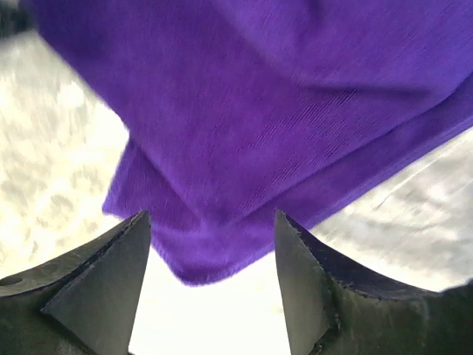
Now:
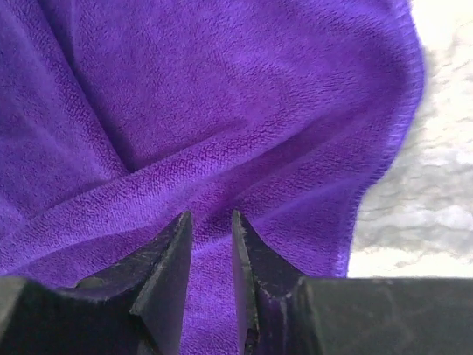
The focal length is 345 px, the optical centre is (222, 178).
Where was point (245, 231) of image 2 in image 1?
on the gripper
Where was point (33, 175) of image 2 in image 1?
out of view
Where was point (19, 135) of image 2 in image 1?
out of view
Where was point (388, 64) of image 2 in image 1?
out of view
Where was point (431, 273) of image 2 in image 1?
out of view
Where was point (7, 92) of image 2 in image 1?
out of view
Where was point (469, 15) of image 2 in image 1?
out of view
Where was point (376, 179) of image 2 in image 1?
out of view
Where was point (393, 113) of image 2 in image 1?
out of view
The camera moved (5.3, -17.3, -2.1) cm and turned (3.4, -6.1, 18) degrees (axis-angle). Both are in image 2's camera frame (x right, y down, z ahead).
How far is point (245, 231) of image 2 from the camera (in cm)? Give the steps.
In image 1: it moves with the camera, so can't triangulate
Depth ≈ 11.7 cm
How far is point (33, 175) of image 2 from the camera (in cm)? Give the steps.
In image 1: out of view, so can't triangulate
Depth ≈ 20.0 cm
